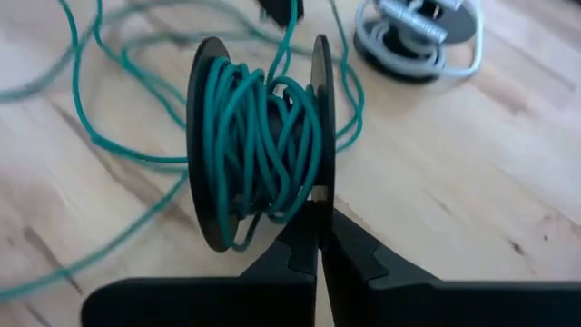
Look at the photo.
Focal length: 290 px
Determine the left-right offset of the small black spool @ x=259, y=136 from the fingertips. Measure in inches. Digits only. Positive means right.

-0.8

